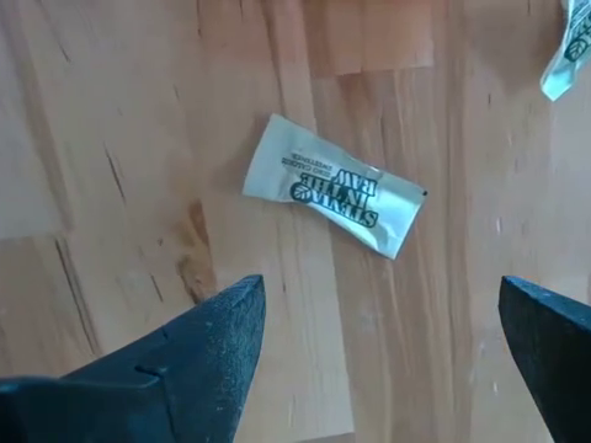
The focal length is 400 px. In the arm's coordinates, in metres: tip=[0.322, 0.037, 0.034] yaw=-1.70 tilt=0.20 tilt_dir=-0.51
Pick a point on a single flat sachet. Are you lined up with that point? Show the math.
Single flat sachet: pixel (333, 185)
Where the gripper would land: (369, 253)
Gap right in the image: about -0.014 m
Gap up in the image: about 0.025 m
Image right, in the arm's axes = (cos(yaw), sin(yaw)) = (cos(-1.70), sin(-1.70)) = (-0.129, -0.992)
Image up, in the arm's axes = (-sin(yaw), cos(yaw)) = (0.992, -0.129)
Move = gap right * image right + gap up * image up = -0.014 * (-0.129, -0.992) + 0.025 * (0.992, -0.129) = (0.027, 0.011) m
New position = tip + move = (0.322, 0.037) + (0.027, 0.011) = (0.349, 0.048) m
Distance to move = sqrt(0.027^2 + 0.011^2) = 0.029 m
Lined up (within 0.02 m)? 0.029 >= 0.02, so no
